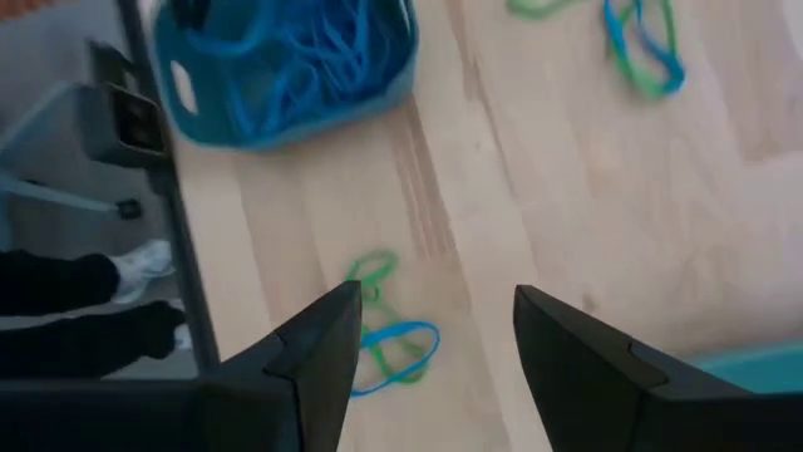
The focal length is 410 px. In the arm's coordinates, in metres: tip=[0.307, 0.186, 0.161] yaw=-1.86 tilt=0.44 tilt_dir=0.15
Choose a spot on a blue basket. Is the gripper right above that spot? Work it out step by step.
Blue basket: pixel (210, 126)
Where the gripper would land: (467, 265)
Offset right in the picture ≈ -0.160 m
Offset up in the picture ≈ 0.090 m
Picture right, in the arm's axes = (cos(yaw), sin(yaw)) = (cos(-1.86), sin(-1.86)) = (-0.285, -0.958)
Picture up, in the arm's axes = (-sin(yaw), cos(yaw)) = (0.958, -0.285)
Move = offset right · picture right + offset up · picture up = -0.160 · (-0.285, -0.958) + 0.090 · (0.958, -0.285) = (0.132, 0.128) m
Goal = tip + move = (0.307, 0.186) + (0.132, 0.128) = (0.439, 0.314) m
Length of the move = √(0.132² + 0.128²) = 0.184 m
Lined up (within 0.02 m)? 0.184 ≥ 0.02, so no
